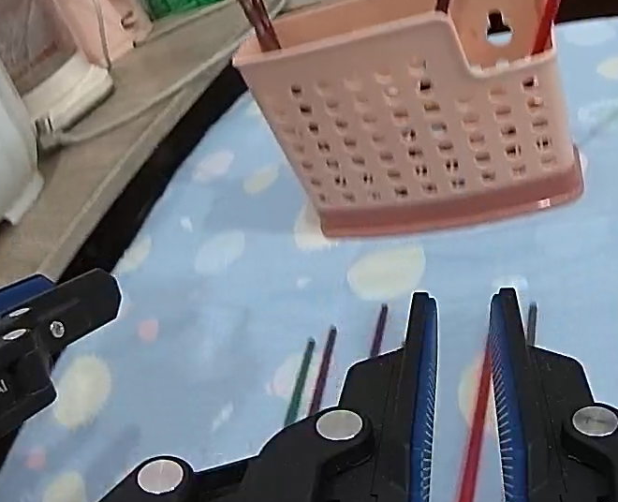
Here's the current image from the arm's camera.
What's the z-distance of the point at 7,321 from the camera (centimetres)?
It's about 15.5 centimetres away.
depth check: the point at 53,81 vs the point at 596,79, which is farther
The point at 53,81 is more distant.
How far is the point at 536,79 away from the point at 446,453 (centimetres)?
About 20.4 centimetres apart.
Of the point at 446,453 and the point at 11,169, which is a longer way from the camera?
The point at 11,169 sits farther back.
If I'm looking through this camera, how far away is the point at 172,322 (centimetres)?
Estimated at 43.1 centimetres.
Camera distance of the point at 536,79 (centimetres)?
Looks like 28.8 centimetres.
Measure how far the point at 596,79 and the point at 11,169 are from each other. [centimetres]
approx 53.8 centimetres
